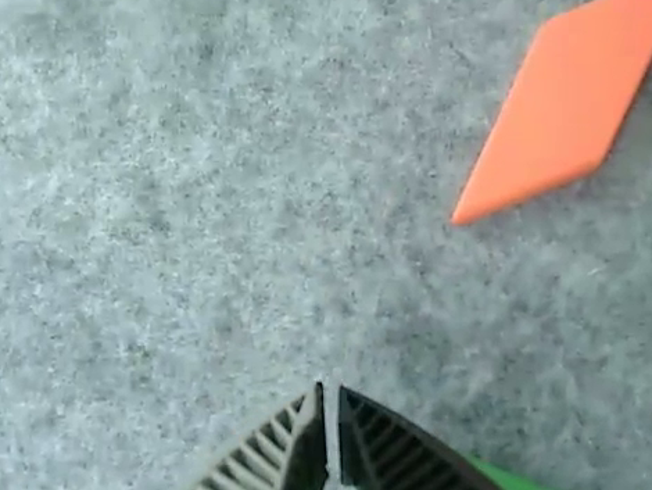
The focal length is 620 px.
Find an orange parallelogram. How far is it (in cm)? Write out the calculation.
Position in the image: (572, 103)
Opposite edges: (514, 80), (619, 131)
Apparent size = √((619 − 514)² + (131 − 80)²) = 117 px
Actual size ≈ 2.5 cm
Distance = focal length × actual size / apparent size = 620 × 2.5 / 117 = 13.2 cm
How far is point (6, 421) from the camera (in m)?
0.167
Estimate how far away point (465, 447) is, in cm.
14.3
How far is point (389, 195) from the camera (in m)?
0.148
